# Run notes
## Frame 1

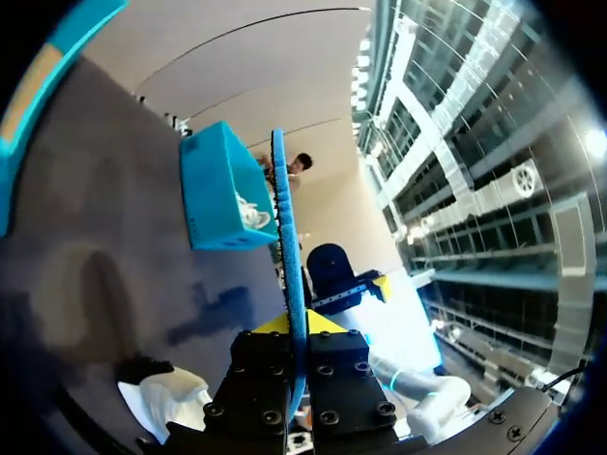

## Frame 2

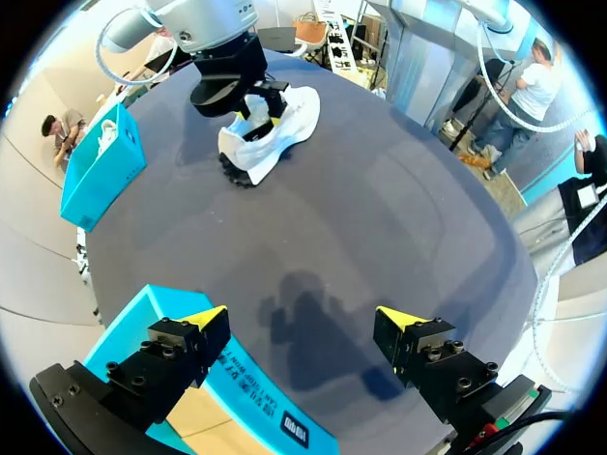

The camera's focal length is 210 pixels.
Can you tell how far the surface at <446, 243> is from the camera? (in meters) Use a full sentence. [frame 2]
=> The image puts the surface at <446, 243> at a depth of 0.33 m.
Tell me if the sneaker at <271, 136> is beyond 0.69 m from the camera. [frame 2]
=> nope
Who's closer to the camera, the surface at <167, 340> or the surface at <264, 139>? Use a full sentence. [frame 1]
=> In the comparison between the surface at <167, 340> and the surface at <264, 139>, the closer to the camera is the surface at <167, 340>.
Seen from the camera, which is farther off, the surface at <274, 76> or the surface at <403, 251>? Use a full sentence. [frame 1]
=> In terms of distance to the camera, between the surface at <274, 76> and the surface at <403, 251> the larger belongs to the surface at <403, 251>.
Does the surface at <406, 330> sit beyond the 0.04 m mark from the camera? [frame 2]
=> yep
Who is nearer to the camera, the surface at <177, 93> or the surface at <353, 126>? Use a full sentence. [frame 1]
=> Checking the surface at <177, 93> against the surface at <353, 126>, the one with less depth is the surface at <177, 93>.
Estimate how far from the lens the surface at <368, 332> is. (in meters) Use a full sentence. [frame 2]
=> The distance between the lens and the surface at <368, 332> is 0.28 m.
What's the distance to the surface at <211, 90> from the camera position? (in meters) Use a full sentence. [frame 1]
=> Measured from the camera, the surface at <211, 90> is 1.37 m away.
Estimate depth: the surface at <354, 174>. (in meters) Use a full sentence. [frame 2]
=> The surface at <354, 174> lies at roughly 0.38 m from the camera.
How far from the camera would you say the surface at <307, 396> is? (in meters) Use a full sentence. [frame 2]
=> The camera sees the surface at <307, 396> at a depth of 0.25 m.
